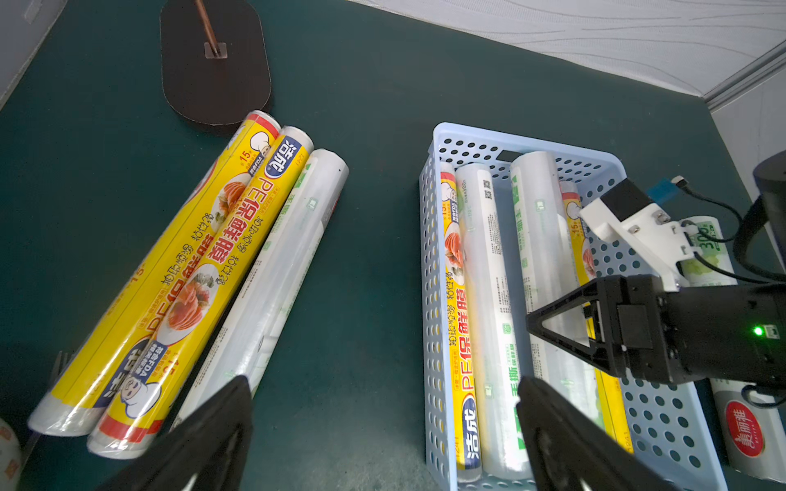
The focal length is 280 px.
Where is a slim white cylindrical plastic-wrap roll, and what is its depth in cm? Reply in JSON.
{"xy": [495, 355], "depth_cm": 26.7}
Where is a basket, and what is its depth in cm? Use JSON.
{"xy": [669, 433], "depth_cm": 27.2}
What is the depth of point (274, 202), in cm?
28.9
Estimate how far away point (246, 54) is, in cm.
35.9
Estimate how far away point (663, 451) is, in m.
0.275
